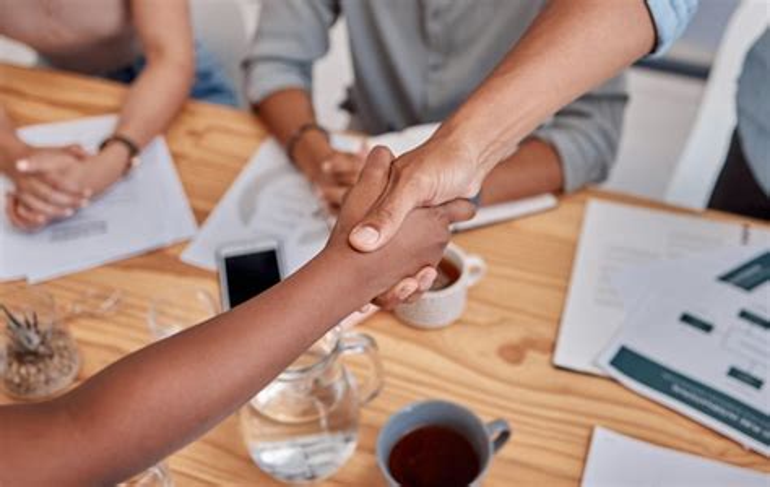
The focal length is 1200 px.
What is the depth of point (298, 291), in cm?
110.6
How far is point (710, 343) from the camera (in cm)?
128.1
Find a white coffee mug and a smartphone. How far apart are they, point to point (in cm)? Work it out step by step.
White coffee mug: pixel (447, 296), depth ≈ 127.2 cm
Smartphone: pixel (247, 270), depth ≈ 125.4 cm
Gap in the image plane ≈ 21.2 cm
Depth gap = 127.2 − 125.4 = 1.8 cm
Total distance = √(gap in the image plane² + depth gap²) = √(21.2² + 1.8²) = 21.3 cm
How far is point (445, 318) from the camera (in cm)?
130.0
